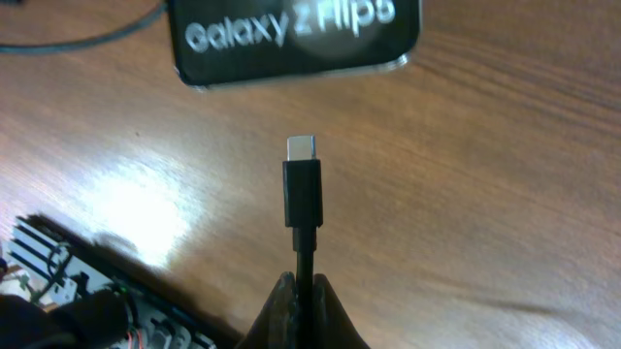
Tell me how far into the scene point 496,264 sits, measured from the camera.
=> 269 mm
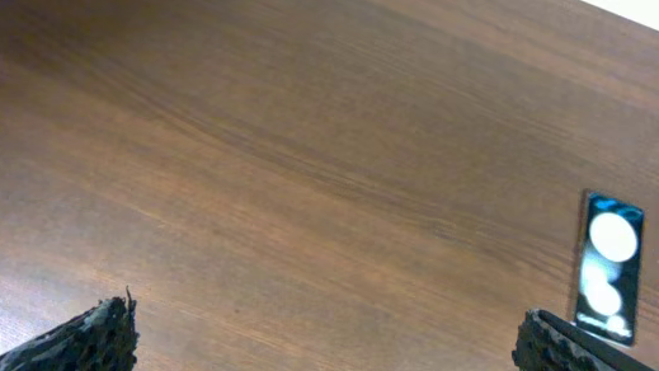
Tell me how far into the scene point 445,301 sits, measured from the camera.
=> 441 mm
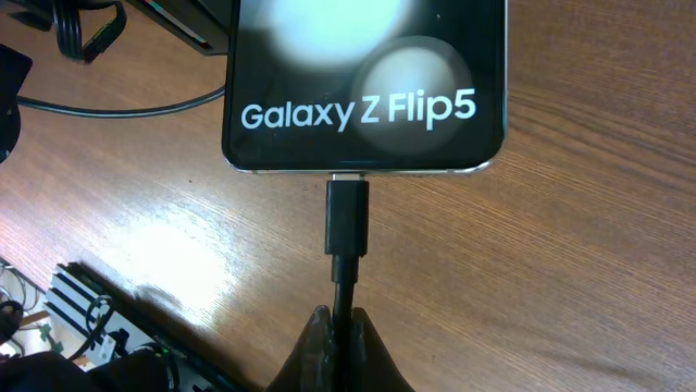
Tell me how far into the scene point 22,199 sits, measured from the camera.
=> 498 mm
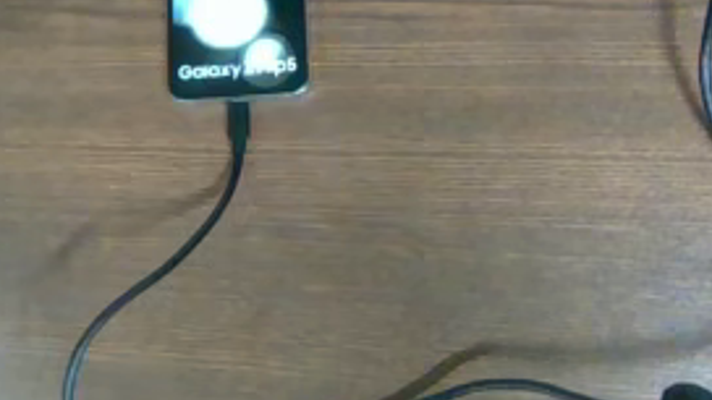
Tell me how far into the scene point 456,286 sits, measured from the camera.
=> 404 mm
